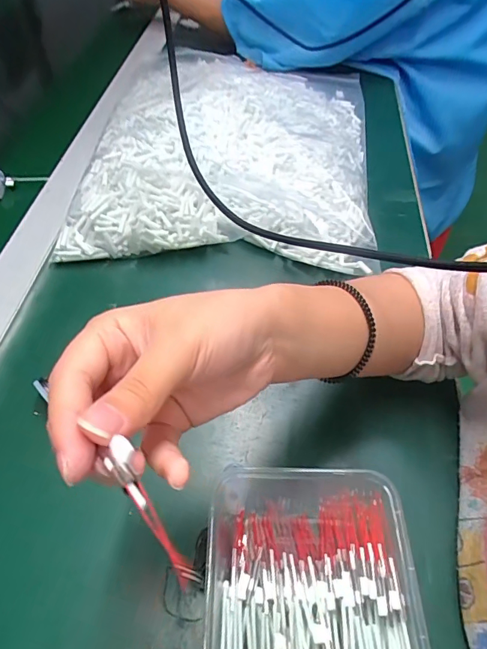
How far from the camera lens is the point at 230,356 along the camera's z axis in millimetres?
178

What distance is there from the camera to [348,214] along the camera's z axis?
1.517 ft

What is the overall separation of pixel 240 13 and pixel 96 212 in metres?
0.445

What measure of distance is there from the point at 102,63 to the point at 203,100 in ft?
1.880

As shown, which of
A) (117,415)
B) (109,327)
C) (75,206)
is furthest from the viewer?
(75,206)

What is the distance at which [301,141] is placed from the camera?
1.667 feet

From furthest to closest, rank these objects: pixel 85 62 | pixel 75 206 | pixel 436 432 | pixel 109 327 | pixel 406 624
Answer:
pixel 85 62, pixel 75 206, pixel 436 432, pixel 406 624, pixel 109 327

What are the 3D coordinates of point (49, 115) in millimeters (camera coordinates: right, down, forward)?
(-585, -630, 1309)

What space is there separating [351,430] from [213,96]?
0.443m

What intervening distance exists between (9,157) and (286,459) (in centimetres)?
151.8

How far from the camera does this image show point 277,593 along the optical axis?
250 millimetres

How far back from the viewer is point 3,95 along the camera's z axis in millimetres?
1255

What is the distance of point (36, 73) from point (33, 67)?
0.018m

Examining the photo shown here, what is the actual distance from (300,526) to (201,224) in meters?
0.297

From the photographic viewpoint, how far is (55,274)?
431mm

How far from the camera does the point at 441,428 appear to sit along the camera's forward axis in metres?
0.345

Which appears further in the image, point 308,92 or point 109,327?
point 308,92

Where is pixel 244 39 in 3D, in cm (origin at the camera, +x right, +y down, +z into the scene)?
(0.1, -45.6, 69.4)

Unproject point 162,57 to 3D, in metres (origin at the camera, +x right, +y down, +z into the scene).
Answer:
(-0.132, -0.433, 0.704)

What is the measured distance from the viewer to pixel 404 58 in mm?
716

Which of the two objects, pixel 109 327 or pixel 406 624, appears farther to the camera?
pixel 406 624

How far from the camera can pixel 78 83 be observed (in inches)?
43.67

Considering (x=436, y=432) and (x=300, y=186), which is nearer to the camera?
(x=436, y=432)
